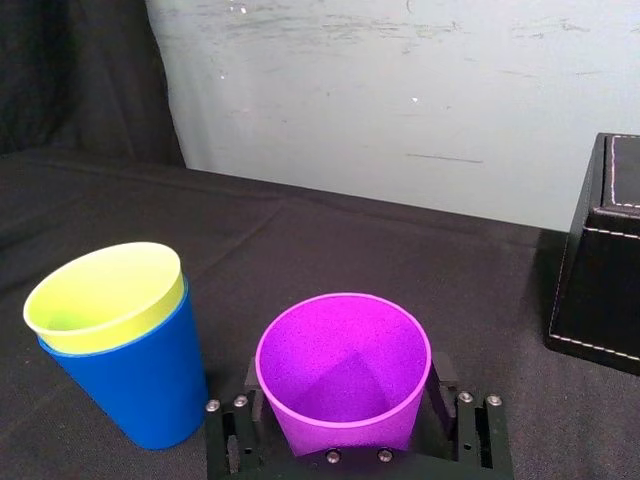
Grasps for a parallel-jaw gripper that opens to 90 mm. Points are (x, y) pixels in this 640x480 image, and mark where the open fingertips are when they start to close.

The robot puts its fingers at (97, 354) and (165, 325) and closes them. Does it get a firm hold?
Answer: No

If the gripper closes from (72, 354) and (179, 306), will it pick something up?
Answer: No

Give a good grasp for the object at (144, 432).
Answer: [[27, 376], [210, 290]]

